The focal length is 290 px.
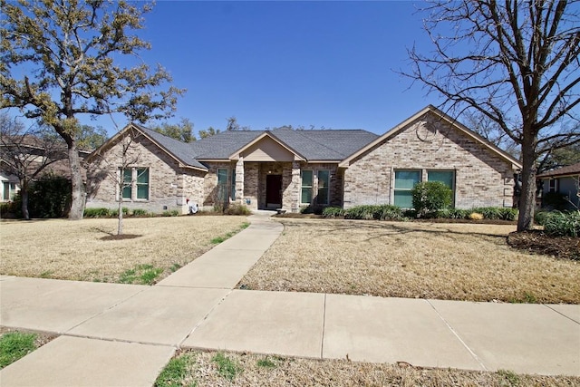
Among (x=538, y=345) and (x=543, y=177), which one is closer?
(x=538, y=345)

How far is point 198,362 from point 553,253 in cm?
838

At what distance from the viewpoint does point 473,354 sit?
117 inches

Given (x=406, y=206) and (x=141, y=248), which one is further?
(x=406, y=206)

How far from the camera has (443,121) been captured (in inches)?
605

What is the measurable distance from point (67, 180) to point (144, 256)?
52.4ft

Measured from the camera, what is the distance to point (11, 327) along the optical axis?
349 cm

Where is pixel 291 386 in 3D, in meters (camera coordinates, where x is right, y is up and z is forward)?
(0.01, -1.65, 2.51)

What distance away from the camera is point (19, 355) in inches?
116

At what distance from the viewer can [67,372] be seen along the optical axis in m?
2.66

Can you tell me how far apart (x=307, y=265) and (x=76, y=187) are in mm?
16535

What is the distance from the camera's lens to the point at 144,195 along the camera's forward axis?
714 inches

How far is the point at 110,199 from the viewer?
1827 cm

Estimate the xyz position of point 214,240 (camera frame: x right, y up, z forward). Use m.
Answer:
(-2.25, -1.40, 8.72)

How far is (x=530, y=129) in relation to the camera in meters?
9.60

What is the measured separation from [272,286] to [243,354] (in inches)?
76.8

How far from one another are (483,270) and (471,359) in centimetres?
349

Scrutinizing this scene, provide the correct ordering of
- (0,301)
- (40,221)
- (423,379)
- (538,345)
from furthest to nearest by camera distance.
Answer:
1. (40,221)
2. (0,301)
3. (538,345)
4. (423,379)

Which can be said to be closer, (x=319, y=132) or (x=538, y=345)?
(x=538, y=345)

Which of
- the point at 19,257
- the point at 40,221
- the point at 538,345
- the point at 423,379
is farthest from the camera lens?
the point at 40,221

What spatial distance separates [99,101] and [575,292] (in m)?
21.2

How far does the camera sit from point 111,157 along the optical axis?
18203mm

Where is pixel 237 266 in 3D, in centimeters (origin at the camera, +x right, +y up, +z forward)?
(-109, -153, 612)
